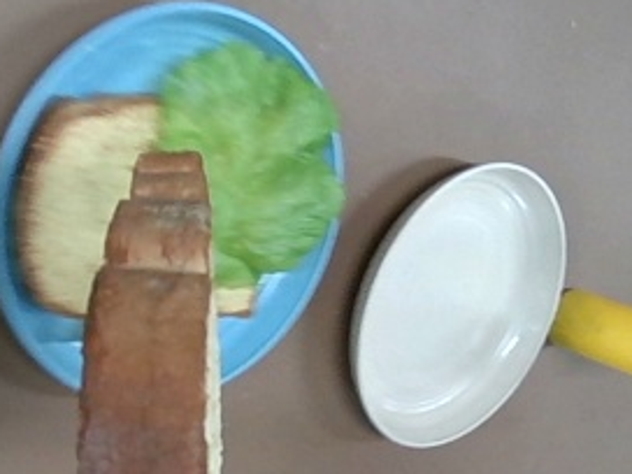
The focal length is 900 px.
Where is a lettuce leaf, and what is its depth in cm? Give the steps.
Location: (240, 105)
Endpoints: (213, 50), (303, 257)
Size in pixels = sqrt((303 - 213)^2 + (257 - 50)^2) = 226 px
True size: about 11.9 cm
Distance from the camera = focal length * true size / size in pixels = 900 * 11.9 / 226 = 47.4 cm
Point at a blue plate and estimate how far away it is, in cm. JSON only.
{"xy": [126, 56], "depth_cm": 41.4}
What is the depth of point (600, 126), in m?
0.666
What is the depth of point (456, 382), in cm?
66.4
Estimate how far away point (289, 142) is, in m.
0.456
